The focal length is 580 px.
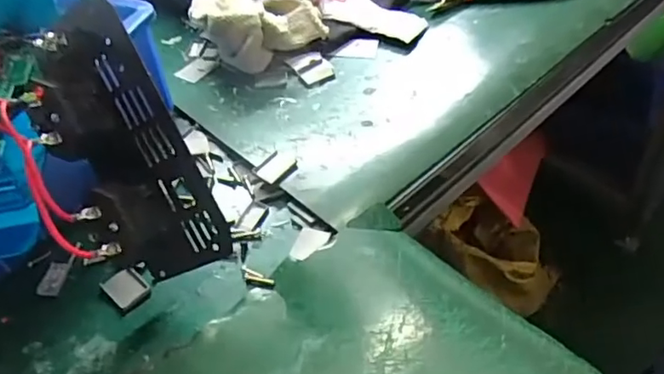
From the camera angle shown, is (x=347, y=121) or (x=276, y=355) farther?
(x=347, y=121)

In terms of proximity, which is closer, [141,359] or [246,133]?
[141,359]

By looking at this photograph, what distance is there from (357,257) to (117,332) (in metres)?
0.130

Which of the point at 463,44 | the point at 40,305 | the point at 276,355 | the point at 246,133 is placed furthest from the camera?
the point at 463,44

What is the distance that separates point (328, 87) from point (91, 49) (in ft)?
0.579

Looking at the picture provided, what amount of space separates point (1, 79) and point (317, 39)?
0.729 feet

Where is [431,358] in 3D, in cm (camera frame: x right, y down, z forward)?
(4.6, 8.0, 26.9)

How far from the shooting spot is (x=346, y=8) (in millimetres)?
470

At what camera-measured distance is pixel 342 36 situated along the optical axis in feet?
1.476

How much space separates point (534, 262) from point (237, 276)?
81.5cm

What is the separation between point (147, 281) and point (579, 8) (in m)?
0.380

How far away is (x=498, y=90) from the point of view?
15.69 inches

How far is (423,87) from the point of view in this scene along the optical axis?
0.412 meters

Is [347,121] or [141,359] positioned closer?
[141,359]

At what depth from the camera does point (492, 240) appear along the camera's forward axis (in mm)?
1079

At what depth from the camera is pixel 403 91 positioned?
0.410 meters

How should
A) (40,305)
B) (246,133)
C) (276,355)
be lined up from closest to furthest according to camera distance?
1. (276,355)
2. (40,305)
3. (246,133)

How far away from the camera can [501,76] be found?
409 mm

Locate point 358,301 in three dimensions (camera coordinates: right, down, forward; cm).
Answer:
(1.4, 5.8, 29.3)

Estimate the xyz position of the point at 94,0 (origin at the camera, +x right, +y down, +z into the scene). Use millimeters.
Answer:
(-111, -87, 271)

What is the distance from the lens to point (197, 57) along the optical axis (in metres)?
0.454

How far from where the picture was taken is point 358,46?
0.455 meters

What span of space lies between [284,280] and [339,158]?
0.091m
